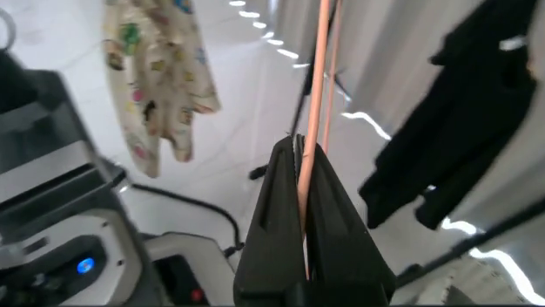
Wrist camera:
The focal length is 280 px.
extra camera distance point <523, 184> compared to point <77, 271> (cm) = 66.8
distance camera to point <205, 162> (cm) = 135.7
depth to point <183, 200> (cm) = 122.5
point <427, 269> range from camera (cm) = 86.0
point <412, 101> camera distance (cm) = 134.6
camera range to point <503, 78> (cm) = 46.8
